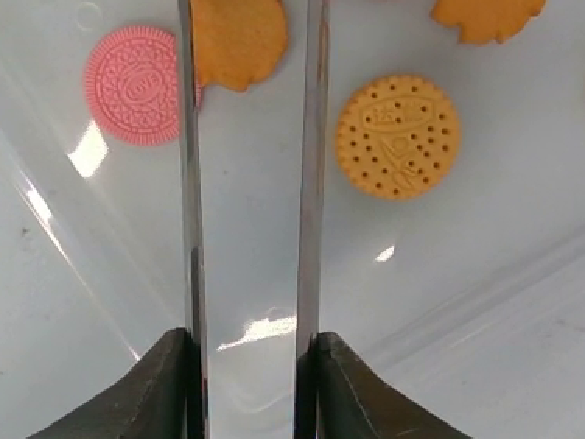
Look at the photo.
Hey, which is nearer the camera, pixel (x=347, y=402) or pixel (x=517, y=310)? Pixel (x=347, y=402) is closer to the camera.
camera to the loose cookies seen at (x=397, y=136) distance pls
No need to be exact. I'd estimate 240 millimeters.
Report the depth value at pixel (x=526, y=158). No need to be exact. Estimated at 258 millimeters.
What's the range from the camera to pixel (x=504, y=47)? No need to be exact. It's 251 millimeters away.
the depth at pixel (x=13, y=363)? No need to be exact. About 254 millimeters from the camera.
What's the camera's distance to pixel (x=573, y=187)? No need to be exact. 262 millimeters.
Looking at this photo, what's the depth of pixel (x=56, y=385)? No need to be exact. The depth is 257 millimeters.
